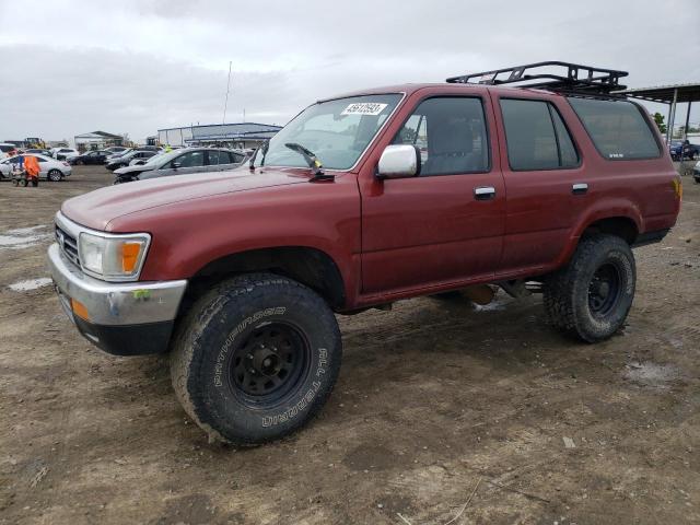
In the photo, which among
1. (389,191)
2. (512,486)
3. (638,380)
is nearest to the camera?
(512,486)

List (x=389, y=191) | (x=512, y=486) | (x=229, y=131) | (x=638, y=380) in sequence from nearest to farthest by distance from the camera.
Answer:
1. (x=512, y=486)
2. (x=389, y=191)
3. (x=638, y=380)
4. (x=229, y=131)

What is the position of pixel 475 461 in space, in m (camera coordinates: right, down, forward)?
(0.65, 1.03, 2.88)

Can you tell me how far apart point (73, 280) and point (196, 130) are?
56537 millimetres

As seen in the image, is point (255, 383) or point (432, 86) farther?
point (432, 86)

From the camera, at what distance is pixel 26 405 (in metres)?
3.45

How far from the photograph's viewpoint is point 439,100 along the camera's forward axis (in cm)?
361

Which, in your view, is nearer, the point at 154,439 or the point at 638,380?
the point at 154,439

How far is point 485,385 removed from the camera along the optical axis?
3.80 m

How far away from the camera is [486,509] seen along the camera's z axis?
2.49m

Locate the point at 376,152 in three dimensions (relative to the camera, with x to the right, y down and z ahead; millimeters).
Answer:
(158, -649, 3258)

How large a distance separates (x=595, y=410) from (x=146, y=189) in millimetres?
3027

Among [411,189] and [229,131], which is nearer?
[411,189]

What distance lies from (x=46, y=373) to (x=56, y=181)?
2558 centimetres

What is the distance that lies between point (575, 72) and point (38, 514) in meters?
4.73

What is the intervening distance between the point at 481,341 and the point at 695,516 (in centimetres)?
231

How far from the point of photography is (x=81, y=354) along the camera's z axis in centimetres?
423

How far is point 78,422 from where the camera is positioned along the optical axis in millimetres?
3248

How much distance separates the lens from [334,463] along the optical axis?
9.37 ft

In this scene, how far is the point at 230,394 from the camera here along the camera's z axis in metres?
2.88

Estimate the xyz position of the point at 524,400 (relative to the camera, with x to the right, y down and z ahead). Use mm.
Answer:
(1129, 895, 3570)

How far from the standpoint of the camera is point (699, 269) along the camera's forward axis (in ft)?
22.9

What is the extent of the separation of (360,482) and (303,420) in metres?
0.57
